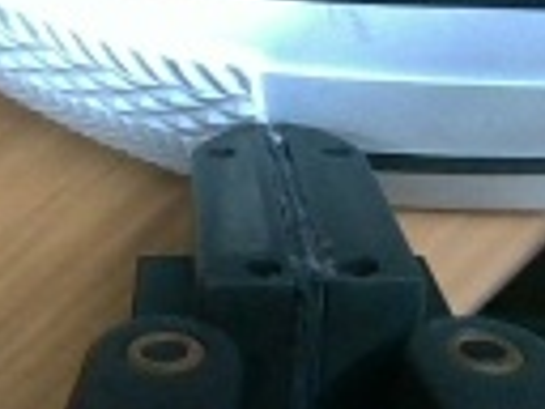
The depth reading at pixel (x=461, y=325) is 78 millimeters.
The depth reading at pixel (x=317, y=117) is 99 millimeters.
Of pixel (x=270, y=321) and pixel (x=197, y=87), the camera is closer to pixel (x=270, y=321).
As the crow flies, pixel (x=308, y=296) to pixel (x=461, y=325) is 13 millimeters.
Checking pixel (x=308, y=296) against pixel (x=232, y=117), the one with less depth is pixel (x=308, y=296).
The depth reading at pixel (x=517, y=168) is 101 millimeters.
